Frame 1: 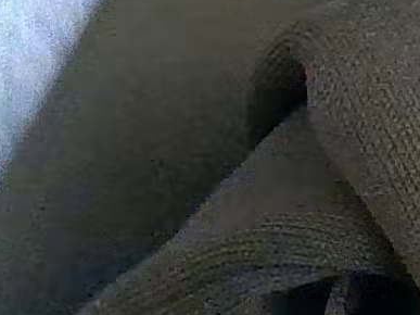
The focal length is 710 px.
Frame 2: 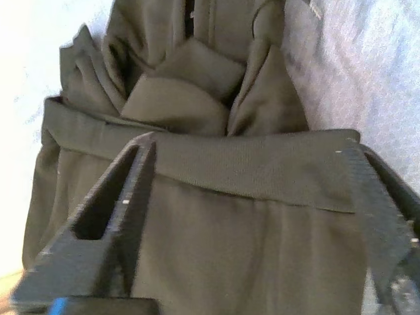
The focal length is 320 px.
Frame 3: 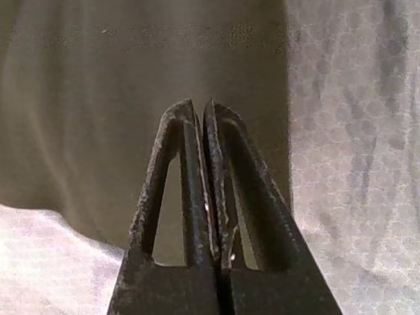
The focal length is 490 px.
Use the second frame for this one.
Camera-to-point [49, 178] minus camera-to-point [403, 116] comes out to seventeen centimetres.
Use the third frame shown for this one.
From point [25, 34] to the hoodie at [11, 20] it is one centimetre.
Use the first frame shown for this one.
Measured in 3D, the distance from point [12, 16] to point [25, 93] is two centimetres.
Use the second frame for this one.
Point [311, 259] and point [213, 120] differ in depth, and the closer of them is point [311, 259].
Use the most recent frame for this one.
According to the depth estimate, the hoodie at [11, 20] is twenty centimetres from the camera.
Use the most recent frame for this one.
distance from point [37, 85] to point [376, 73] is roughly fourteen centimetres
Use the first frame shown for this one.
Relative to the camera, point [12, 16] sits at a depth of twenty centimetres.
